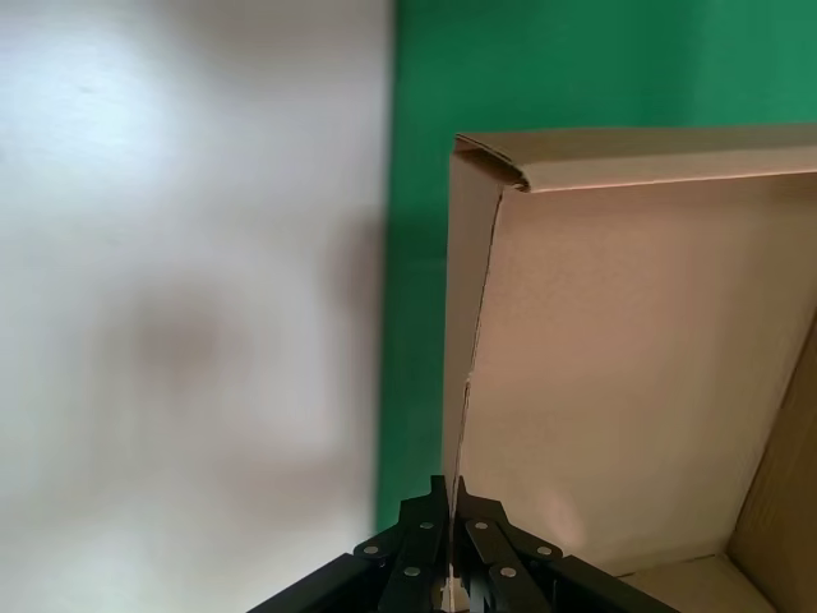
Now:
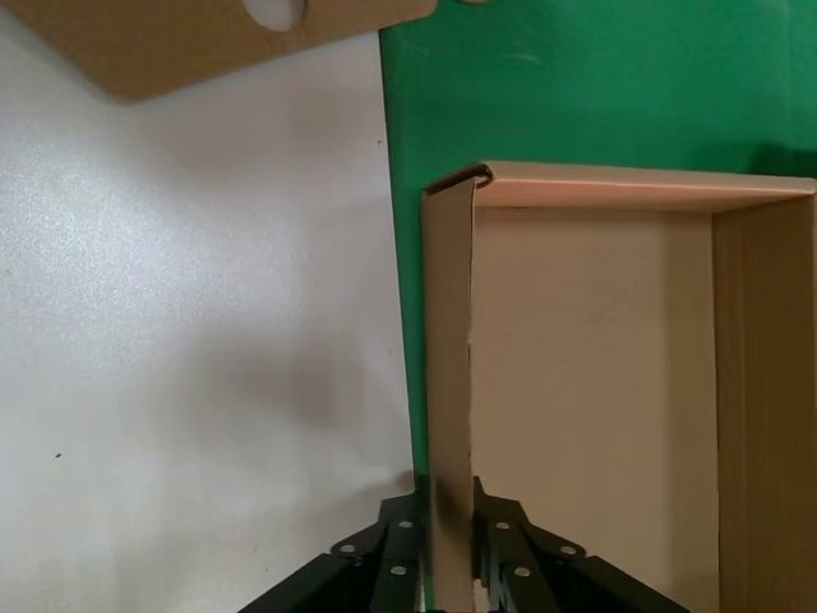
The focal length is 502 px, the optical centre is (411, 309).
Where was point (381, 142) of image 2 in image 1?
[388, 45]
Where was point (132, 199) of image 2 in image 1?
[193, 51]
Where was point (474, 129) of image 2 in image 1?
[462, 50]
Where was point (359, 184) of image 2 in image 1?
[368, 76]
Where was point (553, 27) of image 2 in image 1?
out of view
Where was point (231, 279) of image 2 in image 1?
[262, 131]
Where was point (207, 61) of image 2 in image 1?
out of view
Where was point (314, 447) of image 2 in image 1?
[310, 278]
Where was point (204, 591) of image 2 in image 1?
[216, 372]
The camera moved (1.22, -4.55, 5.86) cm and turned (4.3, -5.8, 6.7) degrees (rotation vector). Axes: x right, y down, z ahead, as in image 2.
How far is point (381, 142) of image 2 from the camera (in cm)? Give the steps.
In image 1: (388, 45)
Lens distortion: small
With the camera's turn undone = (388, 45) rotated by (-4.3, 5.8, -6.7) degrees = (411, 93)
Parallax in y = 93 - 142 = -49 px
Pixels from centre = 93 - 309 = -216 px
Depth = (focal length × move down - pixels from centre × move ahead) / parallax = (502 × (-4.55) - (-216) × 5.86) / (-49) = (-2284.1 - (-1265.76)) / (-49) = -1018.34 / (-49) = 20.8 cm
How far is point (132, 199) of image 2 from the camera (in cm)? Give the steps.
In image 1: (193, 51)
Lens distortion: small
With the camera's turn undone = (193, 51) rotated by (-4.3, 5.8, -6.7) degrees = (233, 128)
Parallax in x = 233 - 132 = 101 px
Pixels from centre = 233 - 411 = -178 px
Depth = (focal length × move right - pixels from centre × move ahead) / parallax = (502 × 1.22 - (-178) × 5.86) / 101 = (612.44 - (-1043.08)) / 101 = 1655.52 / 101 = 16.4 cm
